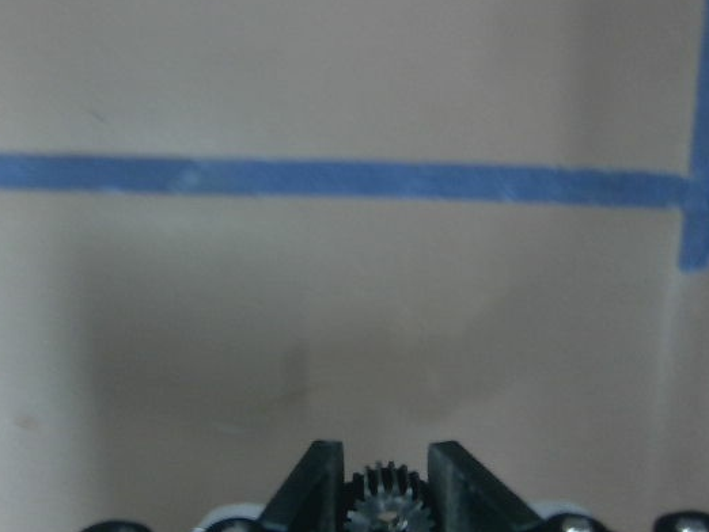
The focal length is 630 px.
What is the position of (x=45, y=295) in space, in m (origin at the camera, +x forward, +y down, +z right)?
(0.166, 0.008, -0.082)

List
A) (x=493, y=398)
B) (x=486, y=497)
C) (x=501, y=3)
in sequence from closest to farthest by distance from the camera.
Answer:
(x=486, y=497) < (x=501, y=3) < (x=493, y=398)

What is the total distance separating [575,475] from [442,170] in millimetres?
92

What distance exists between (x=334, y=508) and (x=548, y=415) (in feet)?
0.236

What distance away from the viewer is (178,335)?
0.169 m

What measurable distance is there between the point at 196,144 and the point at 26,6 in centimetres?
5.3

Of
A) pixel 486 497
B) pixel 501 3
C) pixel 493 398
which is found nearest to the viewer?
pixel 486 497

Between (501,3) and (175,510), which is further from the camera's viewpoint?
(175,510)

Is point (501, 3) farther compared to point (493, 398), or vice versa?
point (493, 398)

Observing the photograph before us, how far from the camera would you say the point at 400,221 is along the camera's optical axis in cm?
16.3

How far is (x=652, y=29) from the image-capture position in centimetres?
15.4

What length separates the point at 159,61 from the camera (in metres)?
0.154

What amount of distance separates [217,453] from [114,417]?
3.0cm

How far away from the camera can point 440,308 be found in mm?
168

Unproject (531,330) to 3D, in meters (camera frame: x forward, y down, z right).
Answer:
(0.169, 0.017, 0.047)

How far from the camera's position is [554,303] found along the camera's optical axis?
0.550 ft

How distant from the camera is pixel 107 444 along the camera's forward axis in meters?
0.175

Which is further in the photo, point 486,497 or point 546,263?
point 546,263

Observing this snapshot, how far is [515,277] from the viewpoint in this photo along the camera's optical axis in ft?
0.545

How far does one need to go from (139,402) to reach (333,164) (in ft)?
0.275

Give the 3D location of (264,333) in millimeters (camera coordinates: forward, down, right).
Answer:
(169, 18, -24)

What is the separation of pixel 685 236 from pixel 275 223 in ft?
0.347

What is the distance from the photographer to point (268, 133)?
158mm
